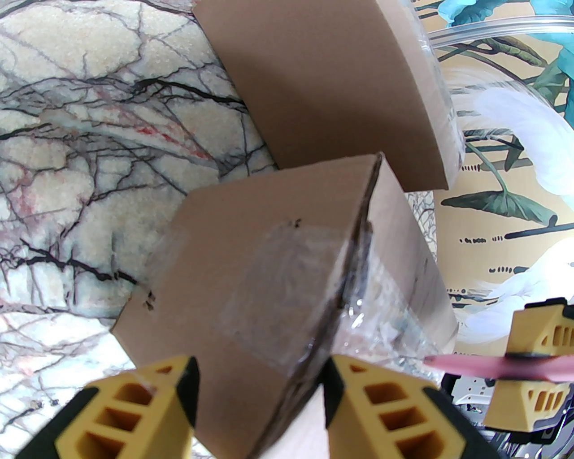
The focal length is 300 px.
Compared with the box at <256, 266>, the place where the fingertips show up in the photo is lower.
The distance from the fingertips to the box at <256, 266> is 0.040 m.
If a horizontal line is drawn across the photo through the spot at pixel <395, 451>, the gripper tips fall above it.
